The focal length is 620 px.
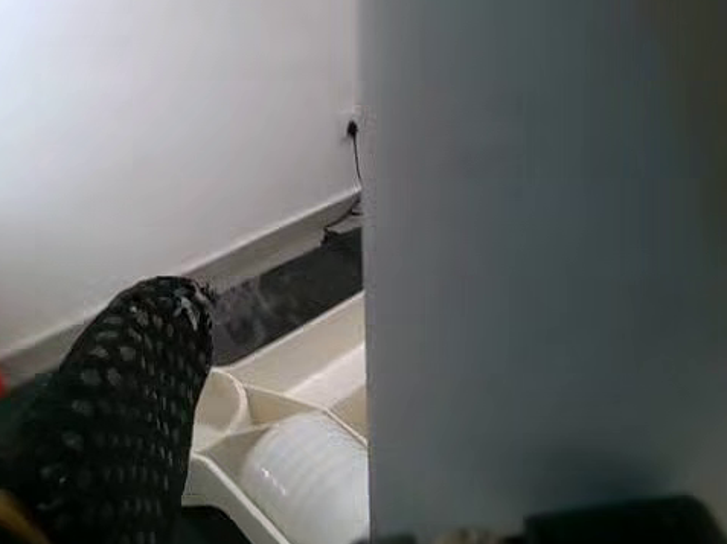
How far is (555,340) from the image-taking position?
63 mm

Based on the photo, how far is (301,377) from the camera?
0.31m

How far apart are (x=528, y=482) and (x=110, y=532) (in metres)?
0.05

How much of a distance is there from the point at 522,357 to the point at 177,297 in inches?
2.04

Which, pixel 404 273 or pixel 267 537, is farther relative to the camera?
pixel 267 537

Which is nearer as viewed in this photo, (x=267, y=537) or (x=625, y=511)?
(x=625, y=511)

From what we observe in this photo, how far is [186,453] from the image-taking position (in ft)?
0.28

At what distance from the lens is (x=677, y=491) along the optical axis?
0.07 metres

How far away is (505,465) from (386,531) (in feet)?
0.09

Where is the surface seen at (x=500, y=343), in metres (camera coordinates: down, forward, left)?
(0.007, 0.065, -0.014)

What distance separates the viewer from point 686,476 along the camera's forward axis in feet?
0.22

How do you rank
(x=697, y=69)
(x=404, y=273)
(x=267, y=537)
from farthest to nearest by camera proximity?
(x=267, y=537)
(x=404, y=273)
(x=697, y=69)

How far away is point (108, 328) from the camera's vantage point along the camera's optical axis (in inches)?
3.20

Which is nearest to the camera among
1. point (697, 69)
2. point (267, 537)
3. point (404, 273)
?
point (697, 69)

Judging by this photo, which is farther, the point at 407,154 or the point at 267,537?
the point at 267,537

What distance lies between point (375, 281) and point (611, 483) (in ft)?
0.11

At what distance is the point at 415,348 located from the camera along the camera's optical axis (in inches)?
2.83

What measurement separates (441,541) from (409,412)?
0.064 ft

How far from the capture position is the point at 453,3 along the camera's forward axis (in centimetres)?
5.4

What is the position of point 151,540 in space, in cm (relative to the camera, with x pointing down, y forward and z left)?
(3.2, 7.4, 2.5)

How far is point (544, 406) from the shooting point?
0.07m

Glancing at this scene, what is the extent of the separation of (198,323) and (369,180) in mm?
36

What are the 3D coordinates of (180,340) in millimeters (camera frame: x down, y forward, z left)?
(10, 87, 26)
